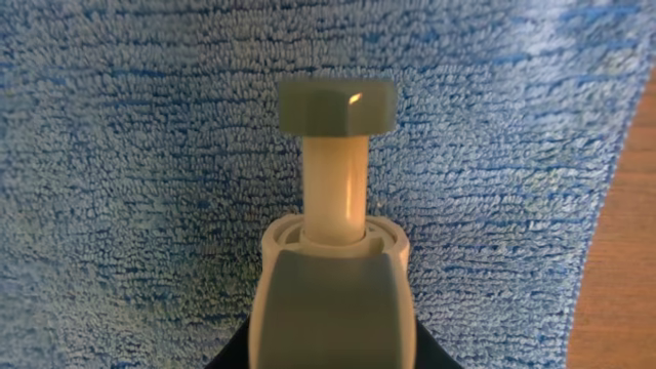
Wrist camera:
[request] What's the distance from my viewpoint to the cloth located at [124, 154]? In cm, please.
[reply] roughly 9.1 cm
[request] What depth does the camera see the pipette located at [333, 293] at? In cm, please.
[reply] roughly 6.7 cm
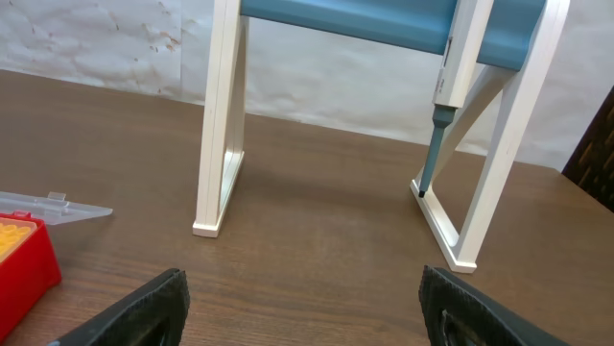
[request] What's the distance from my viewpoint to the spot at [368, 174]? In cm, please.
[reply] roughly 50.5 cm
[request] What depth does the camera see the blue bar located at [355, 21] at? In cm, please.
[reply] roughly 27.5 cm
